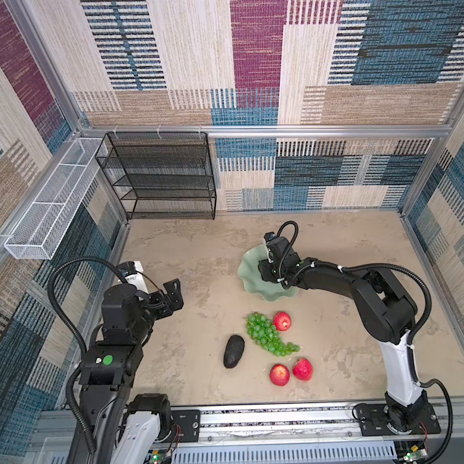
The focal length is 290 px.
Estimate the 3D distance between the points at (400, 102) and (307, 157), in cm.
33.3
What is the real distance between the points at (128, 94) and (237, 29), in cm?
37.3
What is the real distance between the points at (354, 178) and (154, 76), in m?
0.789
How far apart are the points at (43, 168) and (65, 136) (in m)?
0.164
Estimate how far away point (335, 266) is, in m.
0.667
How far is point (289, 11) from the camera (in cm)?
72.3
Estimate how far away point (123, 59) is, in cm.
80.4
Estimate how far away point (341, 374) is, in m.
0.829
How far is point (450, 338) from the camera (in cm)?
90.1
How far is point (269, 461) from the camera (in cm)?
70.9
